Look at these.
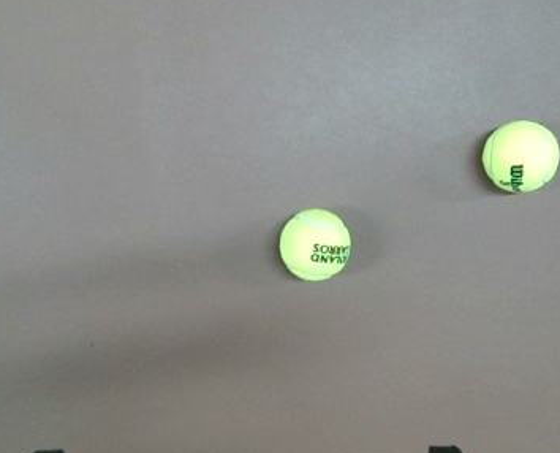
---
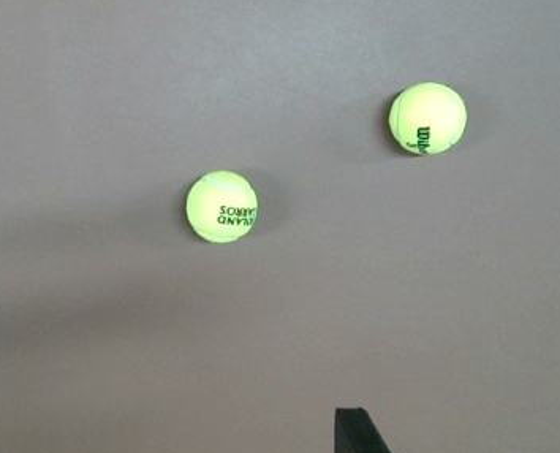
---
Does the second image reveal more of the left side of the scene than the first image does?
no
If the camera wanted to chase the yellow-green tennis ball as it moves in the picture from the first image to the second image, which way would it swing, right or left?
left
